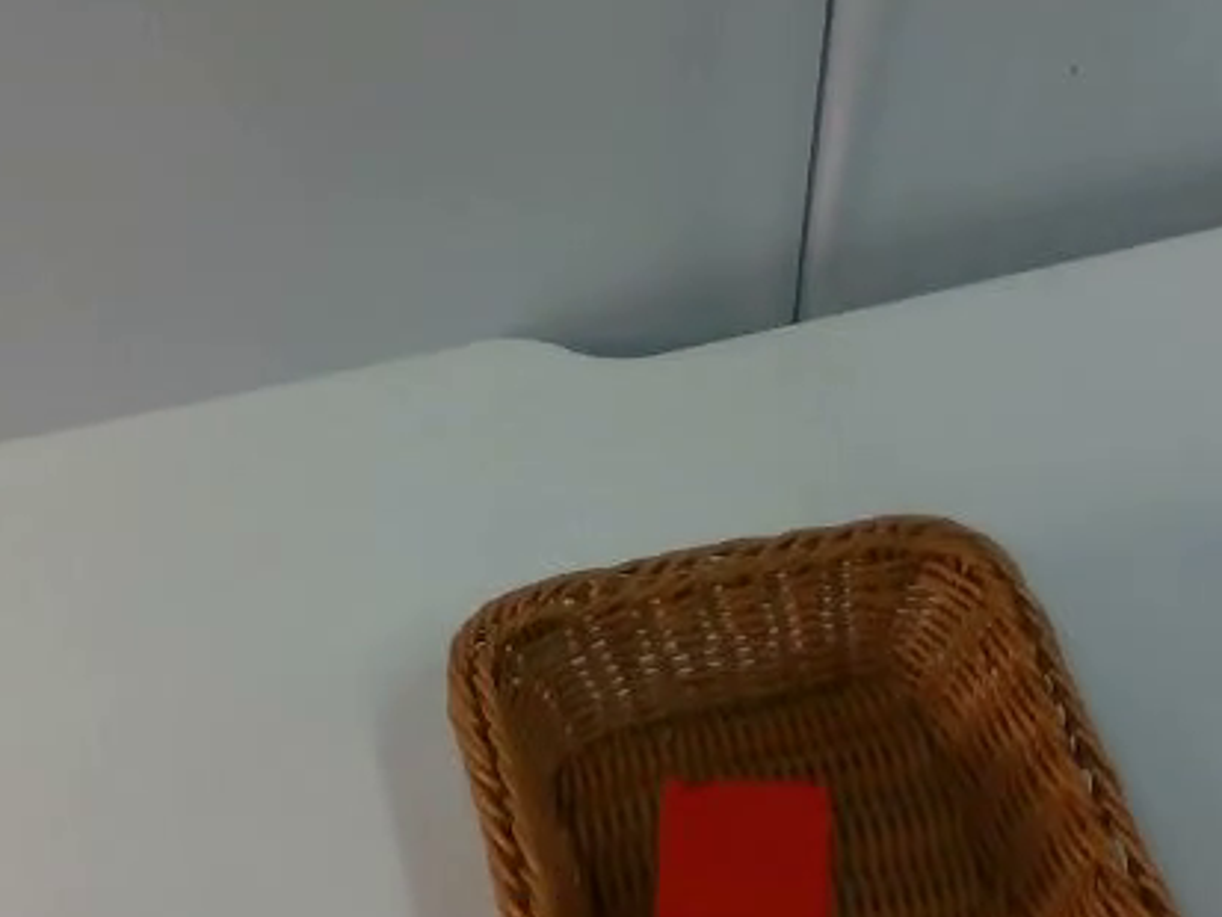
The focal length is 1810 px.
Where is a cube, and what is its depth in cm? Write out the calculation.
Position in the image: (738, 891)
Edge pixels: (658, 893), (835, 893)
Size in pixels = 835 − 658 = 177 px
Actual size ≈ 5.0 cm
Depth = focal length × actual size ÷ size in pixels = 1810 × 5.0 ÷ 177 = 51.1 cm
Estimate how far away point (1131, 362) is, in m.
0.743
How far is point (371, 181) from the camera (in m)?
0.664
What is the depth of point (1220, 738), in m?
0.627
